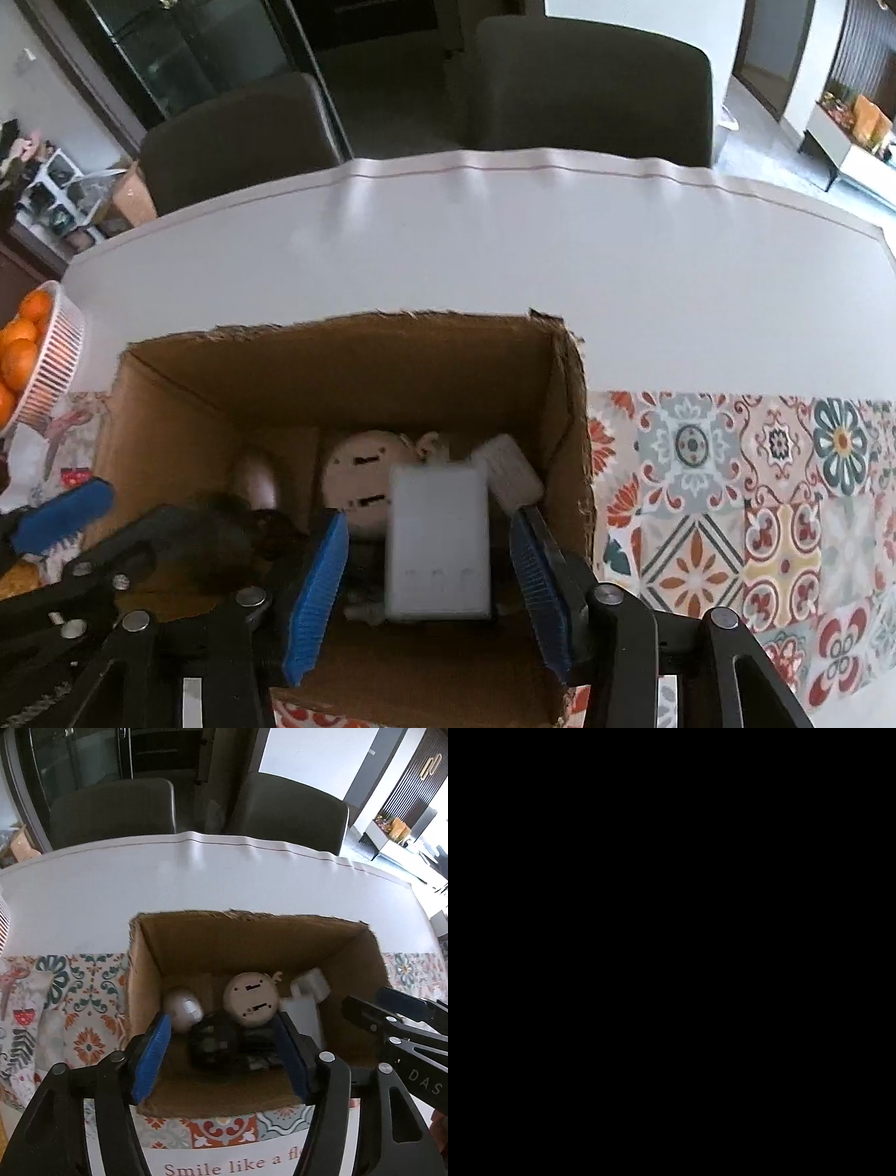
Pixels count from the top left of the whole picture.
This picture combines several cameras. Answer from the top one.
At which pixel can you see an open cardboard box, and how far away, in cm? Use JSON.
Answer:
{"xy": [355, 355], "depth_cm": 17.8}

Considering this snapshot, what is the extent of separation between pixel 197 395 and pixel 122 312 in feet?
1.11

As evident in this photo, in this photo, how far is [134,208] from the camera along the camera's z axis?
124.1 cm

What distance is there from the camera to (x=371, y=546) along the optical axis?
22.3 centimetres

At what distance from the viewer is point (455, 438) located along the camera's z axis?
10.55 inches

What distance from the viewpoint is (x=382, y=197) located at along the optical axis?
412 mm

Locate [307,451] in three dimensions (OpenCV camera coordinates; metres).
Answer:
(-0.103, 0.062, 0.283)

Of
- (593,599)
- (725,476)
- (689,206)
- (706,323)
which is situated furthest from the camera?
(689,206)

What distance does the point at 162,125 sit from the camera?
17.50 inches

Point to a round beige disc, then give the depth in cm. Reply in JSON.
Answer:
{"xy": [358, 466], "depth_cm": 24.3}

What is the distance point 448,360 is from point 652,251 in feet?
0.89

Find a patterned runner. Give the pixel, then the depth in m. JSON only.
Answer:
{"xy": [753, 519], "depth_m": 0.227}

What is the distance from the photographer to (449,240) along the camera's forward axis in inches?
14.61

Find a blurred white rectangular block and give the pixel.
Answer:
(438, 546)

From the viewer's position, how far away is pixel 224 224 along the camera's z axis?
448mm

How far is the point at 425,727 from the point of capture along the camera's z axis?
0.09 meters

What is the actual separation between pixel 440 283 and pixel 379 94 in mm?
2074

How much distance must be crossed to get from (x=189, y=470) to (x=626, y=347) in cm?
33.1

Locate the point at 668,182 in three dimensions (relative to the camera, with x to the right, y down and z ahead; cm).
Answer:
(24.6, -20.9, 37.9)

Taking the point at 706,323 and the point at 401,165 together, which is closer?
the point at 706,323

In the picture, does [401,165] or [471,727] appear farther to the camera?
[401,165]
